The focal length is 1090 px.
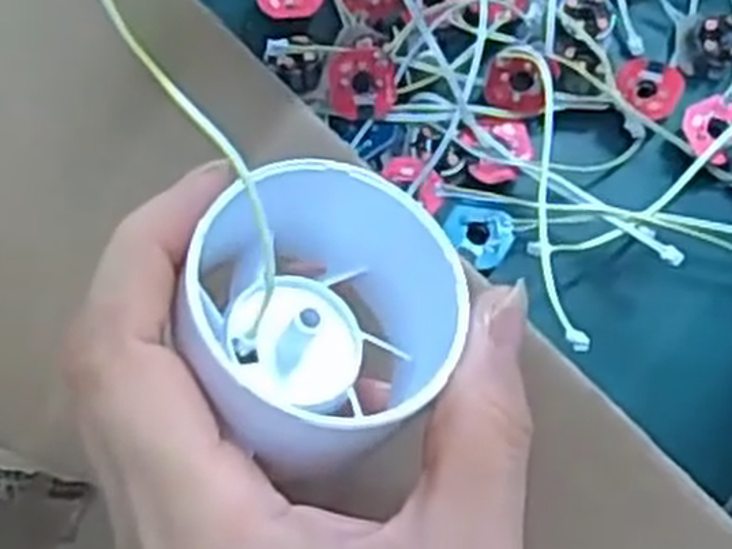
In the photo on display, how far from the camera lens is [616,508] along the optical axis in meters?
0.23

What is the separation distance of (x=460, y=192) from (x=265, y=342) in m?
0.12

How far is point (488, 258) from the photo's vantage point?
1.005ft

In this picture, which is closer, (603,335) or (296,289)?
(296,289)

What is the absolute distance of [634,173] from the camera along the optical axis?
1.077ft

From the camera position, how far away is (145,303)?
176mm

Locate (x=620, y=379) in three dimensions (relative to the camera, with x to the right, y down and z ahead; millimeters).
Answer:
(75, 31, 323)

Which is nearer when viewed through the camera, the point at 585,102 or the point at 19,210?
the point at 19,210

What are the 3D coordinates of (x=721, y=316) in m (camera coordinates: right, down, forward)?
(0.103, 0.012, 0.321)

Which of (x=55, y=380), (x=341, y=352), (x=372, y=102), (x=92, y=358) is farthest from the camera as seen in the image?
(x=372, y=102)

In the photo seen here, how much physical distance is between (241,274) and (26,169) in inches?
3.14

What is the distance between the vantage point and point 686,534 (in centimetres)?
23.1

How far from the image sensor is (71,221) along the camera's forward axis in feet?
0.85

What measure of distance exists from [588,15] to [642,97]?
1.18 inches

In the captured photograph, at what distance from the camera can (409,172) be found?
1.019 ft

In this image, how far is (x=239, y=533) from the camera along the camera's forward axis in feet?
0.55

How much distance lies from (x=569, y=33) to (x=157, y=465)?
0.20m

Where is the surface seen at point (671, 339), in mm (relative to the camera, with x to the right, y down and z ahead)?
(89, 19, 323)

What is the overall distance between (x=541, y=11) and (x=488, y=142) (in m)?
0.04

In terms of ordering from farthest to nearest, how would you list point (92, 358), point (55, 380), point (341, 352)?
1. point (55, 380)
2. point (341, 352)
3. point (92, 358)

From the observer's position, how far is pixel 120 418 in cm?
16.8

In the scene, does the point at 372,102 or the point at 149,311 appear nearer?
the point at 149,311
